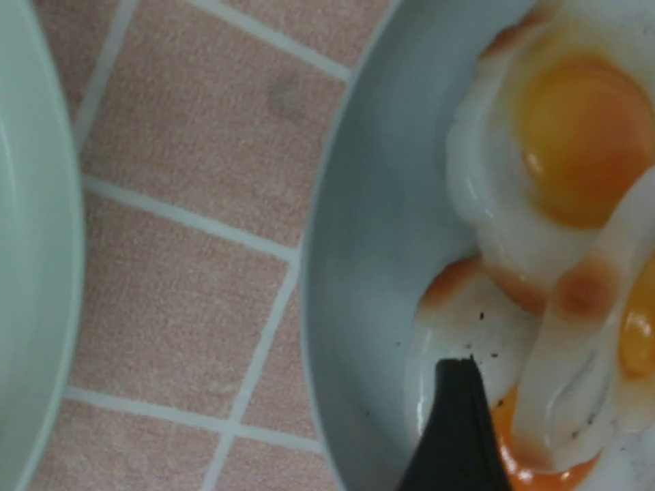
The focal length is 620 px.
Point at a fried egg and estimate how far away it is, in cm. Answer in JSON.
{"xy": [605, 80], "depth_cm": 14.0}
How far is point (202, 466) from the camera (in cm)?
14.0
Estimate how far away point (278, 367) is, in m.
0.143
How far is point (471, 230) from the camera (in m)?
0.151
